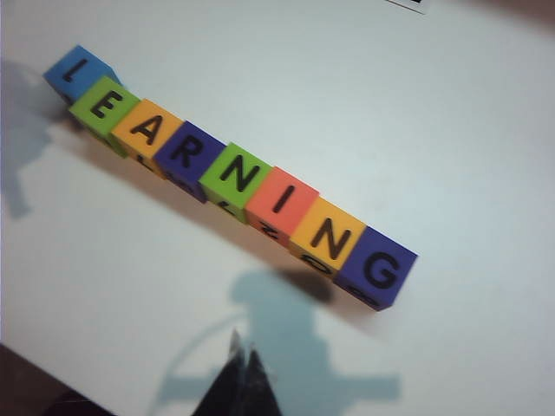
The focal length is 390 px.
Which of these is nearer to the robot's fingertips: the yellow block at pixel (324, 238) or the blue block at pixel (74, 74)? Use a full sentence. -> Considering the yellow block at pixel (324, 238) and the blue block at pixel (74, 74), the one nearest the gripper tips turns out to be the yellow block.
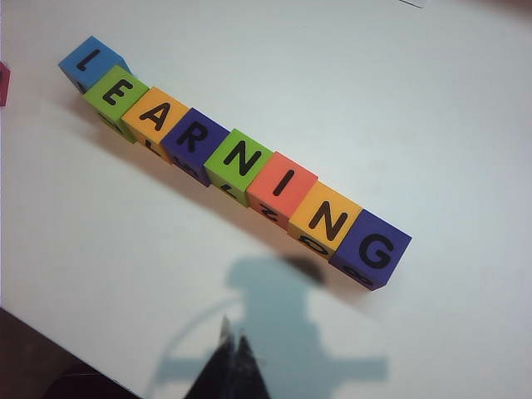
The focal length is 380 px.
Which of these is nearer to the robot's fingertips: the blue block at pixel (93, 58) or the yellow block at pixel (326, 215)? Use a full sentence. -> Considering the blue block at pixel (93, 58) and the yellow block at pixel (326, 215), the one nearest the gripper tips turns out to be the yellow block.
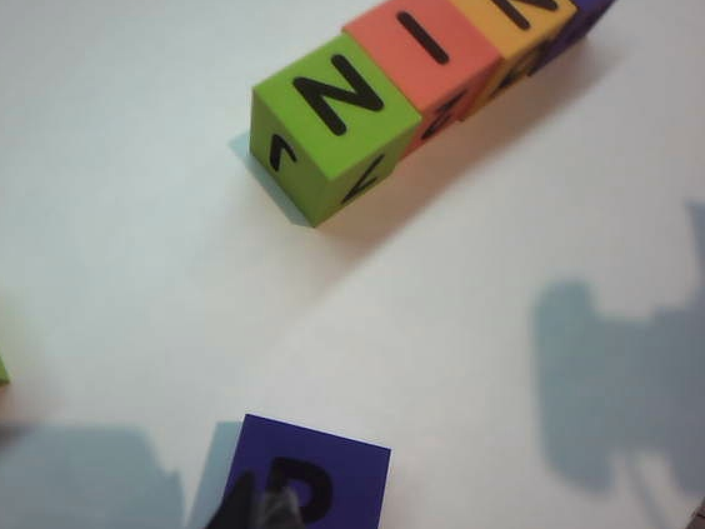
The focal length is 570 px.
Which of these is nearer to the robot's fingertips: the blue block at pixel (345, 472) or the yellow block at pixel (514, 4)? Use a full sentence. -> Considering the blue block at pixel (345, 472) and the yellow block at pixel (514, 4), the one nearest the gripper tips turns out to be the blue block.
